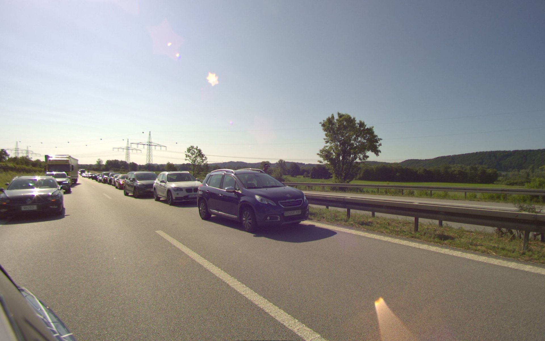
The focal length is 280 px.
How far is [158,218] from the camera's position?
30.6 ft

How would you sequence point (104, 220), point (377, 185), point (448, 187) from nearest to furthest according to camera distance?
point (104, 220)
point (448, 187)
point (377, 185)

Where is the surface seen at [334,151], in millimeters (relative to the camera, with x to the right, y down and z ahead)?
(7224, -1979, 31054)

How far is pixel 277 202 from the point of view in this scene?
6597mm

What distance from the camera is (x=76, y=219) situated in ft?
30.9

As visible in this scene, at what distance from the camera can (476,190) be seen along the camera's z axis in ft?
54.5

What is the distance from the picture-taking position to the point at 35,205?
9.53 m

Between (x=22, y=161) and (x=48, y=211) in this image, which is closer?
(x=48, y=211)

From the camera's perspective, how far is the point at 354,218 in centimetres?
841

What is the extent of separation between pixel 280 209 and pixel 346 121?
2531cm

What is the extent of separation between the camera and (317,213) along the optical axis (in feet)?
30.8

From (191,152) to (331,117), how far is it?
49.2m

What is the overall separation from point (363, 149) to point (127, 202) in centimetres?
2152

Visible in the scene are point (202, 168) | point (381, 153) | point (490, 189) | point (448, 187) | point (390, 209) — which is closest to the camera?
point (390, 209)

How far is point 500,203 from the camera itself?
1486 centimetres

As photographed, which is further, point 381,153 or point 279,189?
point 381,153

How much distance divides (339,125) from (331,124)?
0.80 metres

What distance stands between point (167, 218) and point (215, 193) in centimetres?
242

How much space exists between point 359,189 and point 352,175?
3.61 meters

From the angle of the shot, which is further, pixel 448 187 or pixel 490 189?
pixel 448 187

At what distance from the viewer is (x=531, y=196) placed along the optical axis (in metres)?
16.7

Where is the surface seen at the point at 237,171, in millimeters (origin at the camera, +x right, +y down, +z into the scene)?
(-885, 65, 8093)

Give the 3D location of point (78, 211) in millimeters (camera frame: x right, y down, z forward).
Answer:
(-7867, 1697, 11730)
